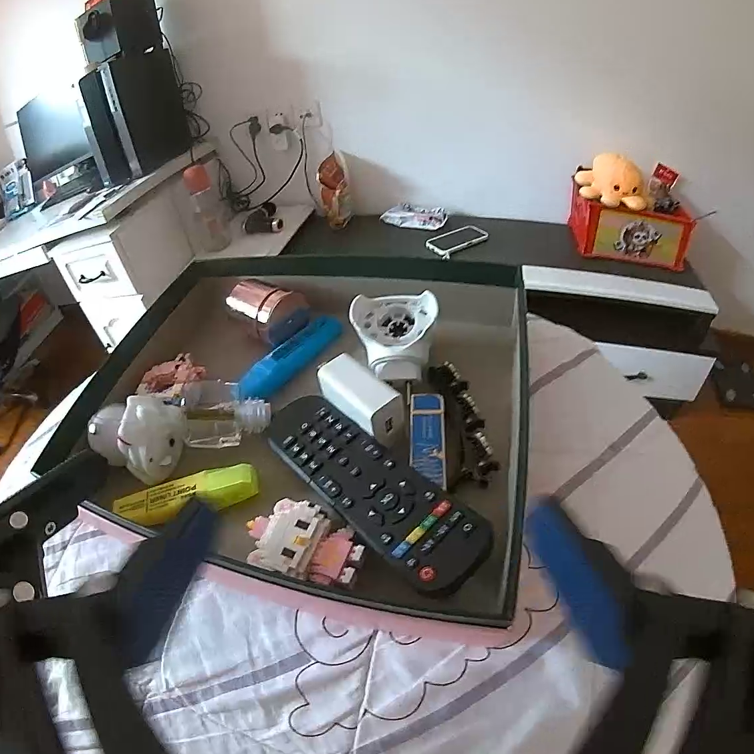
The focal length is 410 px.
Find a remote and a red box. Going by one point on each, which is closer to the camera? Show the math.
Remote: pixel (420, 531), depth ≈ 17.7 cm
Red box: pixel (606, 232), depth ≈ 87.5 cm
Compare the depths: 17.7 < 87.5
Closer: remote
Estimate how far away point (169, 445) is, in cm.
24.0
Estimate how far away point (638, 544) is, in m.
0.177
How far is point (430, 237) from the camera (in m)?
1.062
